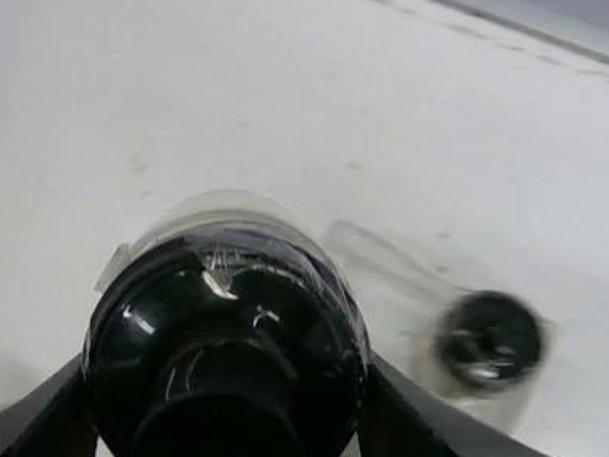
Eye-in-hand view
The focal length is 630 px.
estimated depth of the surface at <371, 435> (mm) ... 127
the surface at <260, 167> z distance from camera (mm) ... 524
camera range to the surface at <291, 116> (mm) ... 536
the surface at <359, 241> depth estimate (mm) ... 500
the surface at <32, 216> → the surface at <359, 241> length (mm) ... 281
